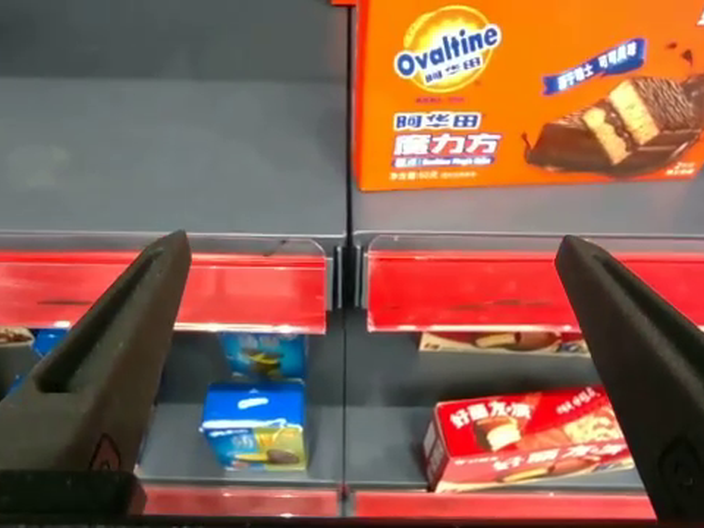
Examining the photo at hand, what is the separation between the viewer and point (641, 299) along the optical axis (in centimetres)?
10.0

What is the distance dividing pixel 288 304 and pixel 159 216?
76 millimetres

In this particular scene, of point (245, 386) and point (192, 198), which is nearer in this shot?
point (192, 198)

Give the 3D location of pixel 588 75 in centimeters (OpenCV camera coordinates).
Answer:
(9.8, -7.8, 19.9)

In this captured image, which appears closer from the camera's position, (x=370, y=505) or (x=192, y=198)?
(x=192, y=198)

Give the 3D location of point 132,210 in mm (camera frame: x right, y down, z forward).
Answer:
(-108, -26, 234)

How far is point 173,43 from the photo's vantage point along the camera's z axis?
13.35 inches

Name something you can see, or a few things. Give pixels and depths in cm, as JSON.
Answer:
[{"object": "red edge strip", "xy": [242, 286], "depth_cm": 22.6}, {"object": "orange box", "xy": [536, 88], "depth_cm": 20.2}]

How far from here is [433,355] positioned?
64.5 cm

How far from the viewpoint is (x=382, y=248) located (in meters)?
0.217

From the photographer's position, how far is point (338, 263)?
22.6 centimetres

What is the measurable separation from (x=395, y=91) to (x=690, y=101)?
13.0 cm

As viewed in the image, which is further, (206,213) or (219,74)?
(219,74)

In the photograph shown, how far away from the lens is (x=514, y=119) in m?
0.213

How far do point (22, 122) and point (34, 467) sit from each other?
290mm

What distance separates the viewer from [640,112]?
0.213m

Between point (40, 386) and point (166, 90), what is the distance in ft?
0.884

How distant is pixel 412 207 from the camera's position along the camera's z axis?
0.768ft
